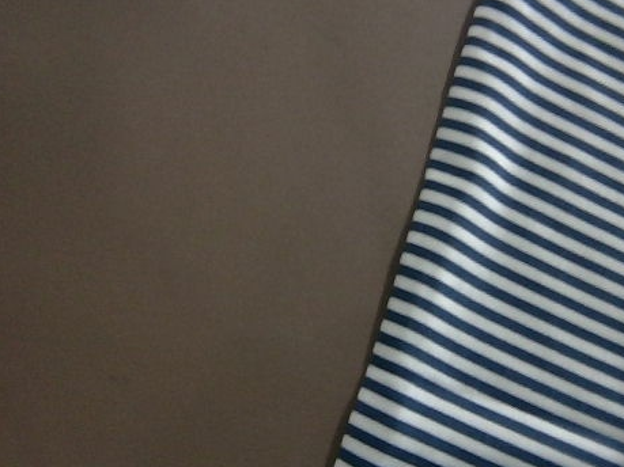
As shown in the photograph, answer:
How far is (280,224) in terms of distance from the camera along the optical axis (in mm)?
171

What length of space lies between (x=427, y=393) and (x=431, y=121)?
0.07m

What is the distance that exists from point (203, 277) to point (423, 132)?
0.07 m

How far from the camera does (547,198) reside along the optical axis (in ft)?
0.58

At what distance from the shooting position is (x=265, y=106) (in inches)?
6.83

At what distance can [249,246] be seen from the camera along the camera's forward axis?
0.559ft

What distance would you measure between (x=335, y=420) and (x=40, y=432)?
0.07 metres

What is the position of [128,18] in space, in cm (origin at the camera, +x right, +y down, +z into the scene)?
(-5.0, -5.9, 17.3)

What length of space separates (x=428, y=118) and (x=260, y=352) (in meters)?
0.08

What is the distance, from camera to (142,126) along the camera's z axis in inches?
6.72

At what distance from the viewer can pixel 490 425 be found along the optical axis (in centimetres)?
16.8

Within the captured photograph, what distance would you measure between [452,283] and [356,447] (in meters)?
0.05

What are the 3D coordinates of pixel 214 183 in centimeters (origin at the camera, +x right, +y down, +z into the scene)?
(-2.6, -1.3, 17.1)

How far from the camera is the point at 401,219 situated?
0.571 feet

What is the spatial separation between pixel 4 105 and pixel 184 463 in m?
0.10

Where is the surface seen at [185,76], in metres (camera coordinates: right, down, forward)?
(-0.034, -0.043, 0.173)

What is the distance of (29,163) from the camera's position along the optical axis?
0.552 feet

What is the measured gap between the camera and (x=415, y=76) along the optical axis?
17.7 centimetres
